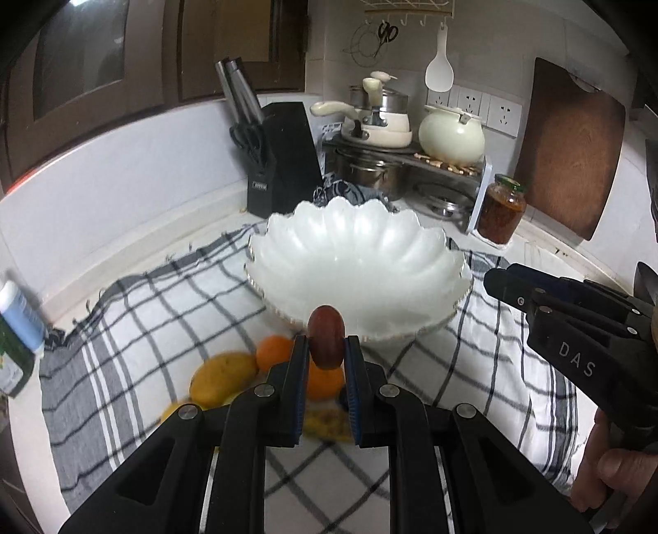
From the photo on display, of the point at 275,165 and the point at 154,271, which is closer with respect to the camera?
the point at 154,271

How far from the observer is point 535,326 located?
8.0cm

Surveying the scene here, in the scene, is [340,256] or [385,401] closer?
[385,401]

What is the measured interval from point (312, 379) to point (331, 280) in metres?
0.17

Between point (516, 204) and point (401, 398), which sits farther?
point (516, 204)

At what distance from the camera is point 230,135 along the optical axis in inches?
15.47

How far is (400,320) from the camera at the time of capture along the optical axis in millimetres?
303

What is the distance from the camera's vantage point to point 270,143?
38.4 cm

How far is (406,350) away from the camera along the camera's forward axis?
0.28 m

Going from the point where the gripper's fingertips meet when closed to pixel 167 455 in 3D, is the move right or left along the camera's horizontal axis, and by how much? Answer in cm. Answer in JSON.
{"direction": "left", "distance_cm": 4.2}

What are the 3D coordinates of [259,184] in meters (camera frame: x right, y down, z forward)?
(-0.130, -0.187, 0.461)

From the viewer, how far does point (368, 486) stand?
16.5 cm

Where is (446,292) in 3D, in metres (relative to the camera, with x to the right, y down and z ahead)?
(0.156, 0.017, 0.304)

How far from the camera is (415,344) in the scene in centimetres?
28.4

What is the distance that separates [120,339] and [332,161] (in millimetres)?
580

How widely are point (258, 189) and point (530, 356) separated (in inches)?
21.86

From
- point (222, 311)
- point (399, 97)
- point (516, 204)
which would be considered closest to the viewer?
point (222, 311)

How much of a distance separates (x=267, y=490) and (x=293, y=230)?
342 mm

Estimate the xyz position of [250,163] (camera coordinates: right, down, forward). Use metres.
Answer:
(-0.148, -0.228, 0.444)

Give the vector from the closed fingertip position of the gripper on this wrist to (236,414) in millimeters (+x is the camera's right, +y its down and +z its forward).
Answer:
(-25, 3, -70)

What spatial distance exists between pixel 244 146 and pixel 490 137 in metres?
0.59

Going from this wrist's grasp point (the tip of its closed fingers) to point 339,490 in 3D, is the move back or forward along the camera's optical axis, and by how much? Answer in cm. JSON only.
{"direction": "forward", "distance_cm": 3.2}

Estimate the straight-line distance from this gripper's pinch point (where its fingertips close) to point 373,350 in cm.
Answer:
16.4

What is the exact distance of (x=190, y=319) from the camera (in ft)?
0.98

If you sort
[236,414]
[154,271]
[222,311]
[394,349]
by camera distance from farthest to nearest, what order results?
[154,271]
[222,311]
[394,349]
[236,414]

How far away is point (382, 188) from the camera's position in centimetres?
55.3

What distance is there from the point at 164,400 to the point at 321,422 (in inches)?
6.81
